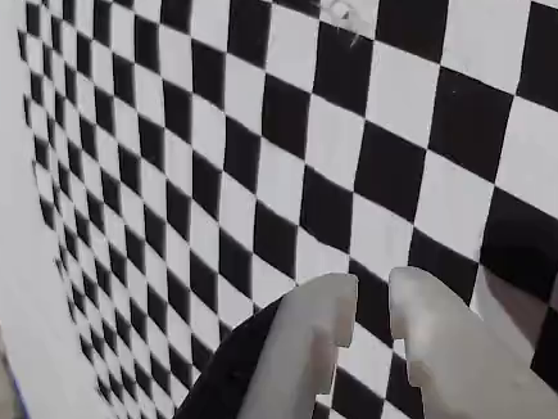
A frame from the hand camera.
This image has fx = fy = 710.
The depth of the surface at (426, 199) is 163 millimetres.
Straight-line distance, the surface at (73, 273) to the surface at (461, 269): 293 millimetres.
Taking depth into account, the surface at (259, 256) and the surface at (388, 54) are 88 millimetres apart.
Checking the surface at (259, 256) against the surface at (368, 31), the farther from the camera turns out to be the surface at (259, 256).
Looking through the camera, the surface at (73, 273) is about 401 millimetres away.
Measured point to point, the surface at (59, 324) and the surface at (426, 199) are 366 millimetres apart.
From the lens, the surface at (59, 324) is about 464 millimetres away.
